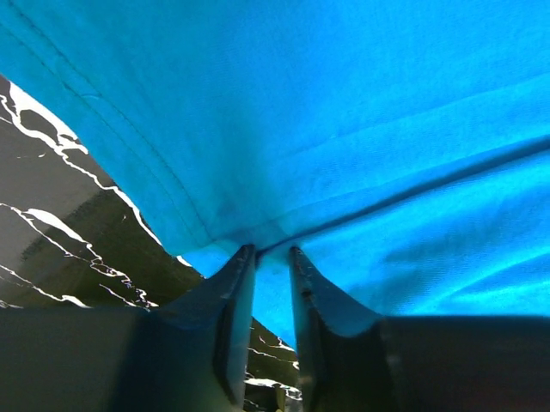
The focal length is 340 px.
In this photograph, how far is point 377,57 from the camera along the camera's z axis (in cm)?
8.9

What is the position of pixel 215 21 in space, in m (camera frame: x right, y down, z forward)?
(-0.016, -0.048, 0.086)

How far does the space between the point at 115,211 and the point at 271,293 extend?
8.2cm

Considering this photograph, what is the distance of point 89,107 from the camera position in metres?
0.102

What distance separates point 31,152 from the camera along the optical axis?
0.127m

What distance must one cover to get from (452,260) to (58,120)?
6.08 inches

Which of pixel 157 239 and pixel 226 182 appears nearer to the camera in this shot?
pixel 226 182

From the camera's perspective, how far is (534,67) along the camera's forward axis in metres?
0.087

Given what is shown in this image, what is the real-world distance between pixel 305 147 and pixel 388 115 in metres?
0.027

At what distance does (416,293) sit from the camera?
0.142m

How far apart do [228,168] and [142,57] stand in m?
0.043

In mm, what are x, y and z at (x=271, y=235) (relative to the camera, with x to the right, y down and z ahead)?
(-2, 11, 139)

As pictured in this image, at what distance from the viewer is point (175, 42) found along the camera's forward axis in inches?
3.54

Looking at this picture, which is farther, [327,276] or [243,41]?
[327,276]

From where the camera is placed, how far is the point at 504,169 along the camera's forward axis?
108 millimetres

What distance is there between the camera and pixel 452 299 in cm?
14.7

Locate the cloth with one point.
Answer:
(344, 129)
